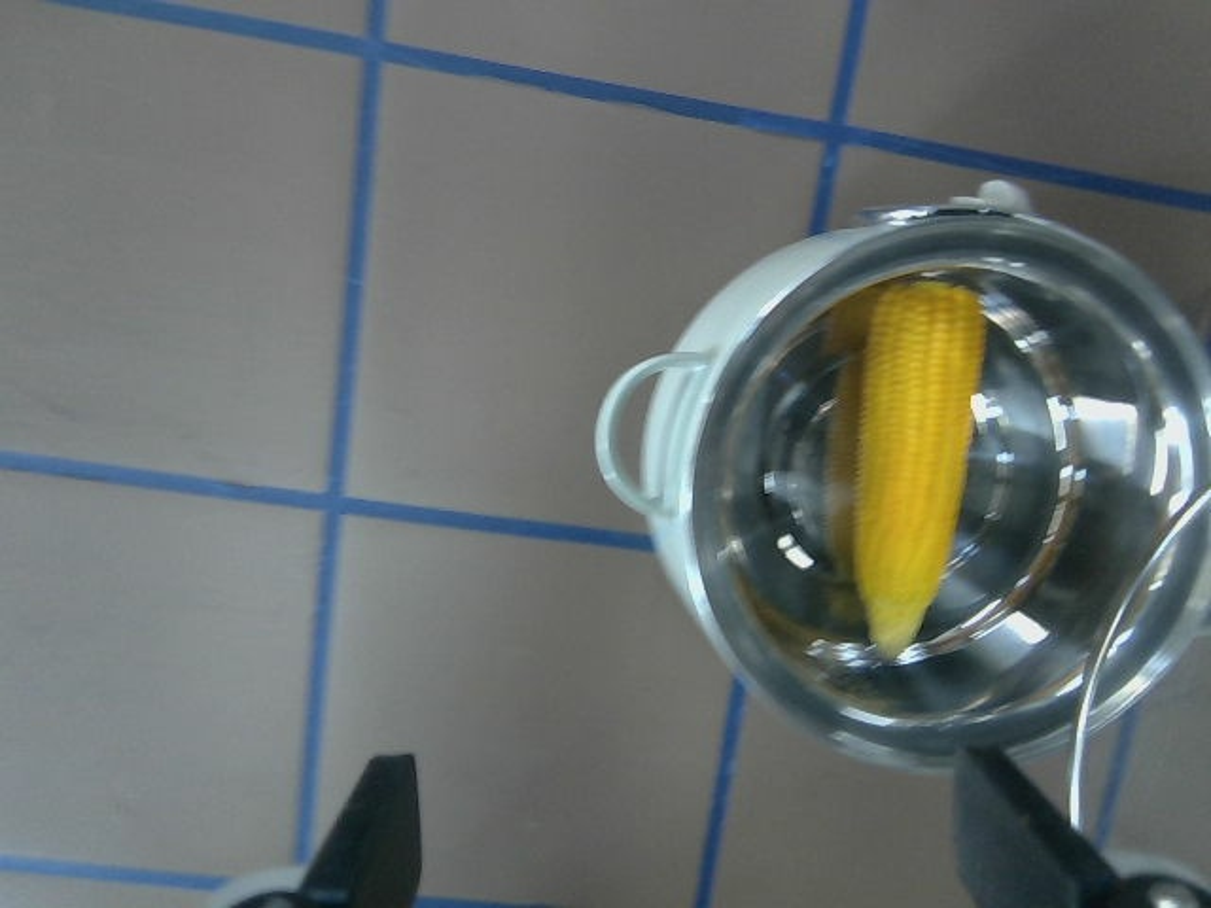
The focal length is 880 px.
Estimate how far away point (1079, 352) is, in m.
0.395
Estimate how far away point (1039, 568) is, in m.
0.432
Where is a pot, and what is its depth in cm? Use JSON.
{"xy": [1090, 407], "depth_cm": 40.7}
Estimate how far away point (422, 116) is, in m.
0.450
